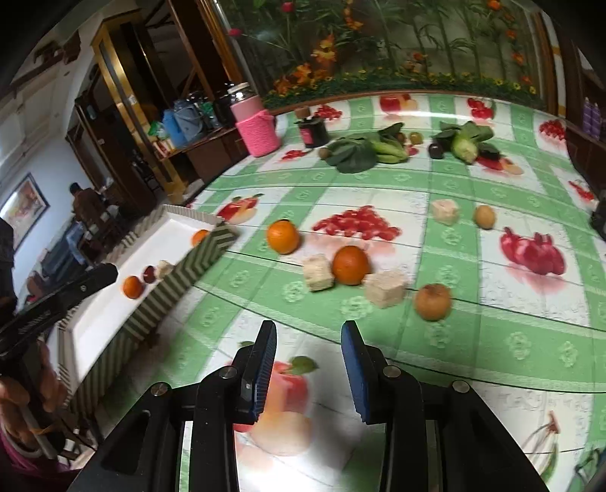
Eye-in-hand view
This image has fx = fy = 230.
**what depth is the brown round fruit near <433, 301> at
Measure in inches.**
5.4in

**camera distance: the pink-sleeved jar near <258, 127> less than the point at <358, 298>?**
no

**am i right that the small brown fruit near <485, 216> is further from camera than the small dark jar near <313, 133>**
no

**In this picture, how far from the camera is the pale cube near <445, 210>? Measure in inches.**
7.7in

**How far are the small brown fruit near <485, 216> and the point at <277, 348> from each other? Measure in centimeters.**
22.7cm

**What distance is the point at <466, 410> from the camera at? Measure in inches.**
2.0in

